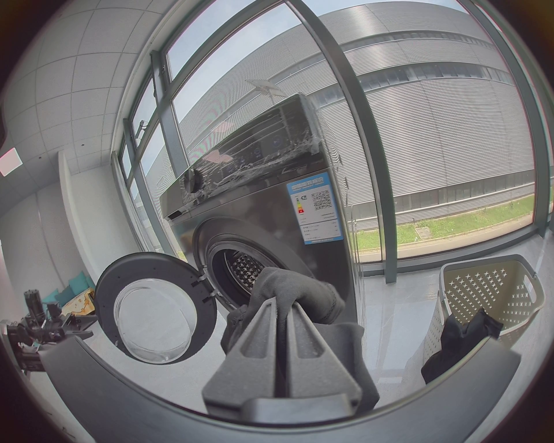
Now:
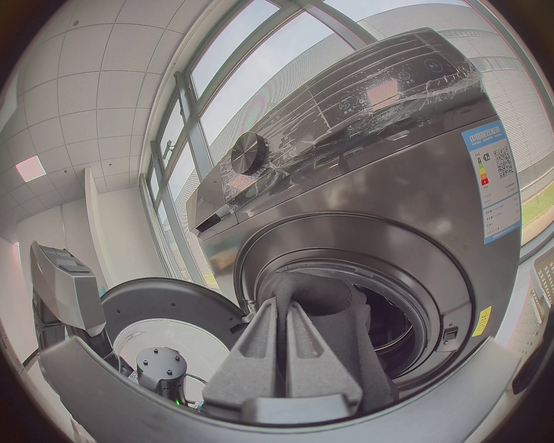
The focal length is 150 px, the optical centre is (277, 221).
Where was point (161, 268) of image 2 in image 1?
[135, 244]
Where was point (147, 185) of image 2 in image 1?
[119, 162]
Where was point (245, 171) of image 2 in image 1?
[191, 191]
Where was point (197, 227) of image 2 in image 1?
[168, 217]
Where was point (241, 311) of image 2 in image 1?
[199, 273]
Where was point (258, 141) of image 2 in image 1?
[196, 176]
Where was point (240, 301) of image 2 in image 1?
[199, 266]
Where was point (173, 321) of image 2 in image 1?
[155, 279]
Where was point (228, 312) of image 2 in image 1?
[190, 273]
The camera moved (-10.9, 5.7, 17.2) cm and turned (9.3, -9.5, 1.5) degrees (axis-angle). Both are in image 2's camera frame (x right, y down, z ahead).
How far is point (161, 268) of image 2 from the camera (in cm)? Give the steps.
Match in image 1: (135, 244)
Lens distortion: too large to triangulate
Depth by eye ≈ 270.2 cm
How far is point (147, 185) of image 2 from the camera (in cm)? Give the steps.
Match in image 1: (119, 162)
Lens distortion: too large to triangulate
Depth by eye ≈ 302.0 cm
